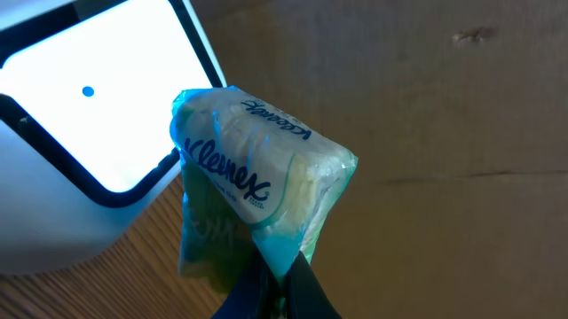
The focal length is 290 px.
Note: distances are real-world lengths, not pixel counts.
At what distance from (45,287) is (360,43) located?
21.9 cm

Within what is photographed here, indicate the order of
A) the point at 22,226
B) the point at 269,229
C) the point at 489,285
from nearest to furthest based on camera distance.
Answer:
1. the point at 269,229
2. the point at 22,226
3. the point at 489,285

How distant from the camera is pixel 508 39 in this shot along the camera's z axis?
157mm

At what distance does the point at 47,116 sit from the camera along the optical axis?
94 mm

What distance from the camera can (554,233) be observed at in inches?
8.36

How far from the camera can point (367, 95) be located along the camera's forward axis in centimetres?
19.1

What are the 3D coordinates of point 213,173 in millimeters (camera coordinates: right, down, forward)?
(-19, 4, 80)

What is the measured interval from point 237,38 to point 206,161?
137 mm

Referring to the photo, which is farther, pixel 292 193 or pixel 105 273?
pixel 105 273

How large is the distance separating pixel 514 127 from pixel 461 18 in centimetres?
7.8

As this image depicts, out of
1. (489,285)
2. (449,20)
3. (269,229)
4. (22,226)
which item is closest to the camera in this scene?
(269,229)

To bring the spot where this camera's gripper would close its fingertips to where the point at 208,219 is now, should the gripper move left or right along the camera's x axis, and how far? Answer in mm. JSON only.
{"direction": "left", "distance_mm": 23}

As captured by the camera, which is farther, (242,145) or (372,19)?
(372,19)

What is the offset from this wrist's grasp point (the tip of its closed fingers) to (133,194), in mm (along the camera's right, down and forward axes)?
(-63, -19, 27)

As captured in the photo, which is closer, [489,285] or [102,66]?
[102,66]

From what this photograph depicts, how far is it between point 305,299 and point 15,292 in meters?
0.152

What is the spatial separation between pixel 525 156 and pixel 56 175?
0.836 ft

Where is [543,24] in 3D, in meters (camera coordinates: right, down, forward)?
(0.138, -0.070, 0.150)

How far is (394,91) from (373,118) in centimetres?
2.2

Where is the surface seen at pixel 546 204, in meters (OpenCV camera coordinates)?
(0.187, 0.033, 0.202)

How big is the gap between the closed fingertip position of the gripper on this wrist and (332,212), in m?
0.162

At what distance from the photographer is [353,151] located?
0.215 m

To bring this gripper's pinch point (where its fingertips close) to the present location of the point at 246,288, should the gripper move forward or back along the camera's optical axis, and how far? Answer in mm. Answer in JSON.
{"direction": "back", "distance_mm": 29}

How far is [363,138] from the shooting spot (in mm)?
208

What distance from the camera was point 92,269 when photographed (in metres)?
0.169

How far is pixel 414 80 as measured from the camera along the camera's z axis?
17.9cm

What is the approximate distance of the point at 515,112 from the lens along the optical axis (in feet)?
0.574
